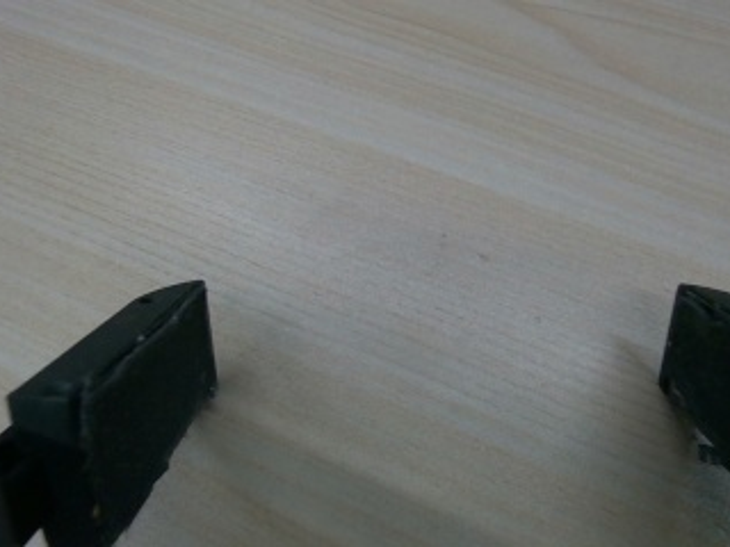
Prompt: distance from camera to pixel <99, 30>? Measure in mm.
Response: About 152 mm.

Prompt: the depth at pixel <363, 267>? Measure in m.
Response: About 0.112 m.

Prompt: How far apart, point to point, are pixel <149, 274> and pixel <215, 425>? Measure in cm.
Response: About 3.8 cm.

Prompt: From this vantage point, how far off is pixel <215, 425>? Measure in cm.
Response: About 9.8 cm.

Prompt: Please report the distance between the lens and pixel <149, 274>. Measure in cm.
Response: About 11.4 cm.

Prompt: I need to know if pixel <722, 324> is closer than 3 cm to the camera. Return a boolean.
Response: False

